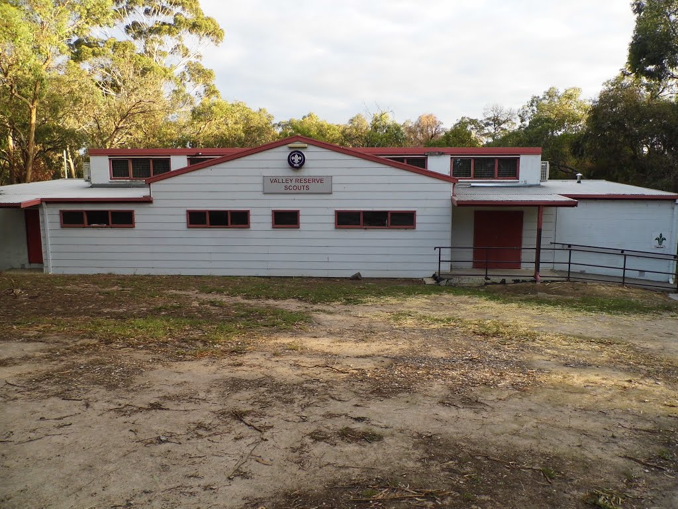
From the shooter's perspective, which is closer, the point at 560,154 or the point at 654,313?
the point at 654,313

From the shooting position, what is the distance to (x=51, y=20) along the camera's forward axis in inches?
995

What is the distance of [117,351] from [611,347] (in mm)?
7230

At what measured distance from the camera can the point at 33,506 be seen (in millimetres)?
3258

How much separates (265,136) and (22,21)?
23576mm

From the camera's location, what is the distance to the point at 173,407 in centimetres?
478

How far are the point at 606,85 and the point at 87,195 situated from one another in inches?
1168

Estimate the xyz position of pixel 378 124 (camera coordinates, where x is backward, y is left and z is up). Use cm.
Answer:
(-4231, -349, 1152)

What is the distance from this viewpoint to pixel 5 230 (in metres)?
16.7

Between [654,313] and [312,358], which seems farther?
[654,313]

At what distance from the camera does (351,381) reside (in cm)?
559

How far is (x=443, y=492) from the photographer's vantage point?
349 centimetres

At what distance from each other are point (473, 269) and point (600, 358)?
9375 mm

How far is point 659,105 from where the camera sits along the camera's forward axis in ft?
81.8

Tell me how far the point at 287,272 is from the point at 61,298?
689 cm

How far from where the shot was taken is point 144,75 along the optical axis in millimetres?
35969

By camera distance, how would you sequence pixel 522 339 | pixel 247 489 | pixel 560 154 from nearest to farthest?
1. pixel 247 489
2. pixel 522 339
3. pixel 560 154

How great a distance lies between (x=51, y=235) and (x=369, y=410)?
14585 millimetres

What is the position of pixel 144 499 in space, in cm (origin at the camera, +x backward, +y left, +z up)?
(-337, 137, -173)

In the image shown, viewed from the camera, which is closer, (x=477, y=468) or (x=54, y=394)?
(x=477, y=468)

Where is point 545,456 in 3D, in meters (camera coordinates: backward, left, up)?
(-4.00, -1.73, -1.70)

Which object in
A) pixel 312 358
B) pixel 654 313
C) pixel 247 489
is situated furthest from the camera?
pixel 654 313

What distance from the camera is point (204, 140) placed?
37531 millimetres
